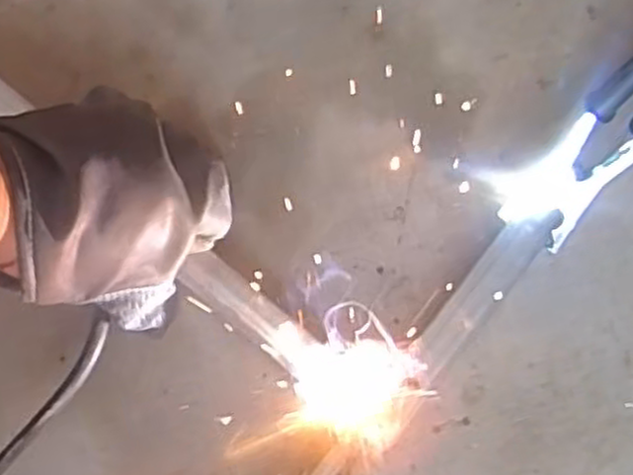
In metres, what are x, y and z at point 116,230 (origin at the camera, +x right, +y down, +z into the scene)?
(-0.099, -0.003, 0.381)

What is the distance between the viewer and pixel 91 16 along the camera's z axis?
52.4 cm

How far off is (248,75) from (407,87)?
10.6cm

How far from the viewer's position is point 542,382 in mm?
460

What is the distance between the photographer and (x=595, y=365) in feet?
1.529

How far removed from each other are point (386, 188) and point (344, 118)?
0.178ft

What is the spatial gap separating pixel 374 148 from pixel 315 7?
11.0 centimetres

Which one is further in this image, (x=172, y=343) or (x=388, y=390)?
(x=172, y=343)

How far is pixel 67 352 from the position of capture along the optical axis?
46.2cm

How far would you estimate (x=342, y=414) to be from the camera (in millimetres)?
416

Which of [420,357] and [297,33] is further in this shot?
[297,33]

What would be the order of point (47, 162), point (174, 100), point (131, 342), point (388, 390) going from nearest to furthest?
point (47, 162)
point (388, 390)
point (131, 342)
point (174, 100)

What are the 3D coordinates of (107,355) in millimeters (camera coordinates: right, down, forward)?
(-124, 70, 457)

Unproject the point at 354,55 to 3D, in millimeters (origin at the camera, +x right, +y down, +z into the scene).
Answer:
(25, -121, 510)

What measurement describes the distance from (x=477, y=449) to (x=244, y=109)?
0.257 m

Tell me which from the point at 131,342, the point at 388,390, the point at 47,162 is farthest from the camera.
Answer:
the point at 131,342

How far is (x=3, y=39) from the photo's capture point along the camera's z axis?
0.527m

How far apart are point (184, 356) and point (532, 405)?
0.209 meters

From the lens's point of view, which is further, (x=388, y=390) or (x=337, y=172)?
(x=337, y=172)

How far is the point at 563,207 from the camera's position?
0.434 metres

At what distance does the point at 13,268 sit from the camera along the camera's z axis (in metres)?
0.376

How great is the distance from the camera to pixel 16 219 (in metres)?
0.351

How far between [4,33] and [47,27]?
0.103ft
